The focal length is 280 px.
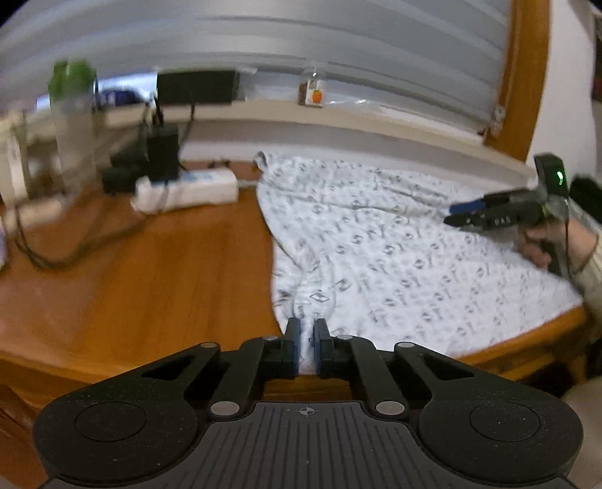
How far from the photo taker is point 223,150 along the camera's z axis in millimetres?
469

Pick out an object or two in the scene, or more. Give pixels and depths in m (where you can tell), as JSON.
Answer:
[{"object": "wooden table", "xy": [150, 263], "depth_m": 0.226}, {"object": "white garment", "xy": [395, 245]}, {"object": "green lid", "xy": [73, 79]}, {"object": "black adapter", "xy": [162, 150], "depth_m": 0.267}, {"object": "white power strip", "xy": [187, 190], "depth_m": 0.300}]

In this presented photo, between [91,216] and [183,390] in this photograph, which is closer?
[183,390]

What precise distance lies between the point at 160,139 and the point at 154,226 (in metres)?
0.095

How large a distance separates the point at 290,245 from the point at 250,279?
0.173ft

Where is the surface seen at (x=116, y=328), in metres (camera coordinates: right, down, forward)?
(-0.138, 0.054, 0.167)

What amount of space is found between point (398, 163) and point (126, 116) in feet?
1.703

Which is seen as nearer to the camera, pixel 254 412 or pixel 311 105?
pixel 254 412

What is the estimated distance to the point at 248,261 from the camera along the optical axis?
250mm

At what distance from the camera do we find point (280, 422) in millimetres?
54

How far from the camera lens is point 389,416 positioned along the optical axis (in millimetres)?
55

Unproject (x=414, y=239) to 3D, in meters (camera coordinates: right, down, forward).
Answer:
(0.121, -0.016, 0.303)

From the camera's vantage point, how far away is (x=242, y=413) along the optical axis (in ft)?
0.188

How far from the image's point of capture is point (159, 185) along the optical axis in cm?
28.5

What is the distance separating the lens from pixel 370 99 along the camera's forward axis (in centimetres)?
52.6

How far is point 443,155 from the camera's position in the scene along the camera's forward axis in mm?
538

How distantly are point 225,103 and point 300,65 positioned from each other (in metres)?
0.181

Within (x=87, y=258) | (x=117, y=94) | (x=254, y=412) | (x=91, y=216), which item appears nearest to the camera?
(x=254, y=412)
